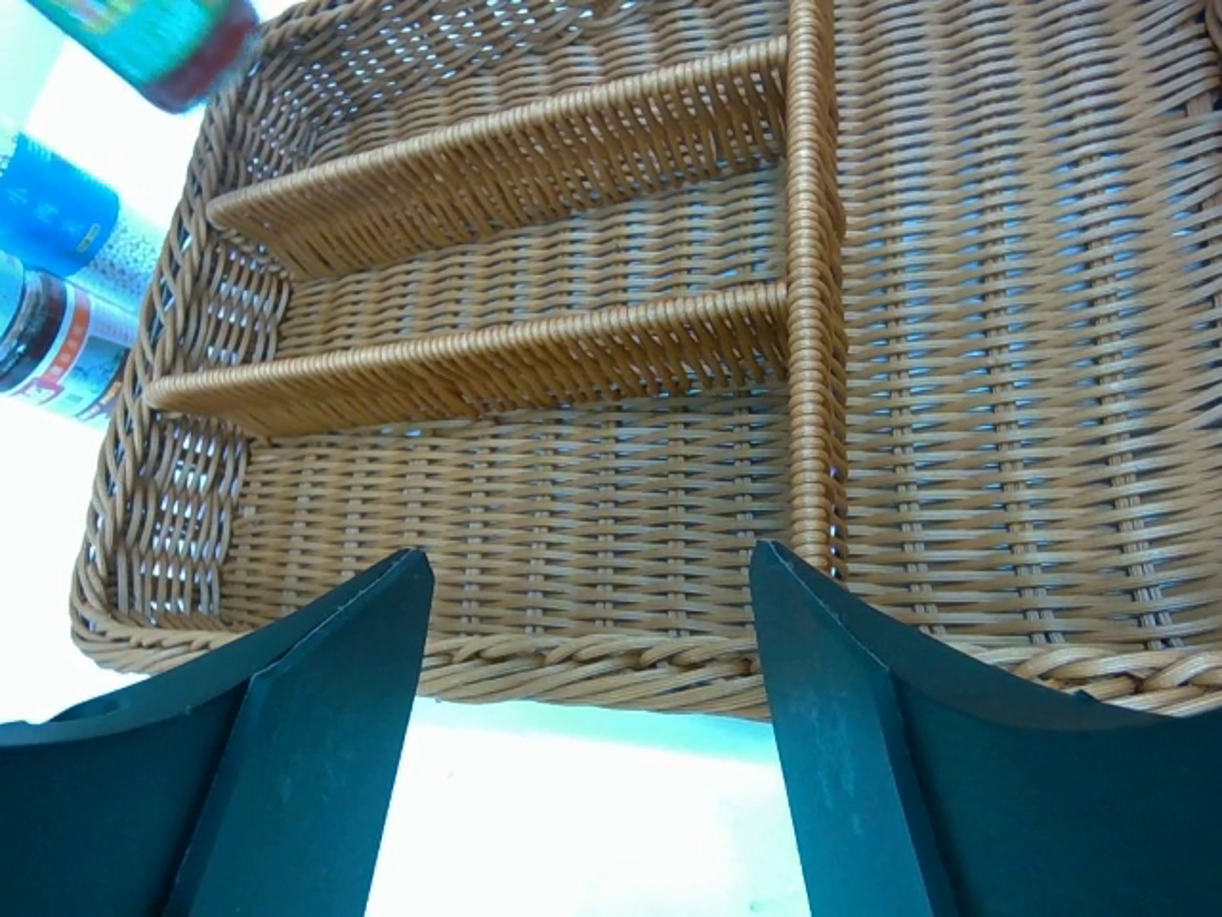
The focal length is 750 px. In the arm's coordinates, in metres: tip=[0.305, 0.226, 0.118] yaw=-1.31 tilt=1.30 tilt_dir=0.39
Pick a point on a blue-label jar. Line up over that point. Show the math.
Blue-label jar: pixel (73, 214)
Where the gripper would land: (727, 636)
Offset right in the image ≈ -0.315 m
Offset up in the image ≈ 0.233 m
Image right, in the arm's axes = (cos(yaw), sin(yaw)) = (cos(-1.31), sin(-1.31)) = (0.258, -0.966)
Image up, in the arm's axes = (-sin(yaw), cos(yaw)) = (0.966, 0.258)
Move = offset right * image right + offset up * image up = -0.315 * (0.258, -0.966) + 0.233 * (0.966, 0.258) = (0.144, 0.364) m
Goal = tip + move = (0.305, 0.226) + (0.144, 0.364) = (0.449, 0.590) m
Distance to move = sqrt(0.144^2 + 0.364^2) = 0.391 m
Lined up to begin with (within 0.02 m)? 0.391 >= 0.02, so no
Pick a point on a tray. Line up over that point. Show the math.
Tray: pixel (573, 478)
Where the gripper would land: (727, 636)
Offset right in the image ≈ -0.050 m
Offset up in the image ≈ 0.058 m
Image right, in the arm's axes = (cos(yaw), sin(yaw)) = (cos(-1.31), sin(-1.31)) = (0.258, -0.966)
Image up, in the arm's axes = (-sin(yaw), cos(yaw)) = (0.966, 0.258)
Move = offset right * image right + offset up * image up = -0.050 * (0.258, -0.966) + 0.058 * (0.966, 0.258) = (0.043, 0.063) m
Goal = tip + move = (0.305, 0.226) + (0.043, 0.063) = (0.348, 0.289) m
Distance to move = sqrt(0.043^2 + 0.063^2) = 0.076 m
Lined up to begin with (within 0.02 m)? 0.076 >= 0.02, so no
